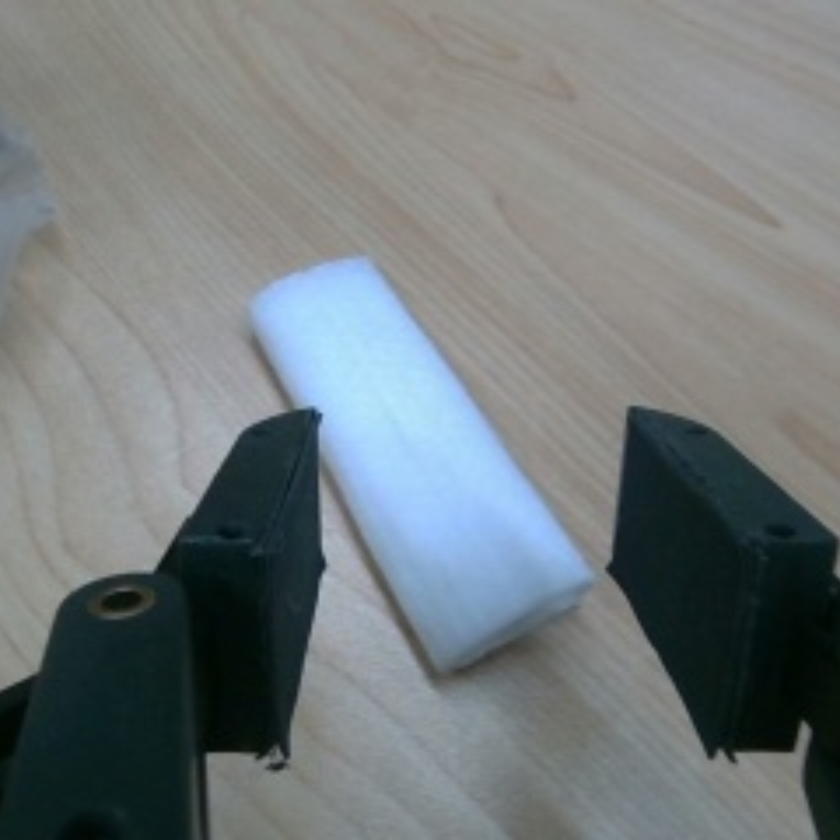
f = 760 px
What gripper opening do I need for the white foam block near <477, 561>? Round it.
Close to 3 centimetres.

